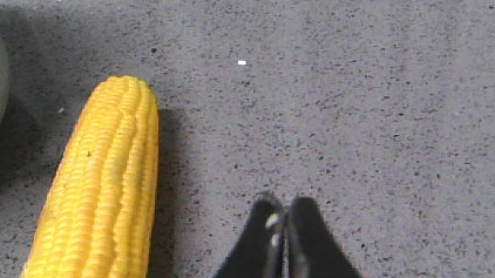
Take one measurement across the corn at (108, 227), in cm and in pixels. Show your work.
True span ~ 4.9 cm
Edges: (41, 211), (150, 237)
Span in pixels = sqrt((150 - 41)**2 + (237 - 211)**2) = 112 px
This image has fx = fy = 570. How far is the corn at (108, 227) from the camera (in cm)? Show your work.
Distance = focal length * true span / span in pixels = 570 * 4.9 / 112 = 24.9 cm
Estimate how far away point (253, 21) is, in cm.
43.8
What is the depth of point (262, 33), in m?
0.425
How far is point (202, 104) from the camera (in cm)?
36.6
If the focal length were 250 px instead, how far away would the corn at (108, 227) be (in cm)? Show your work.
Distance = focal length * true span / span in pixels = 250 * 4.9 / 112 = 10.9 cm
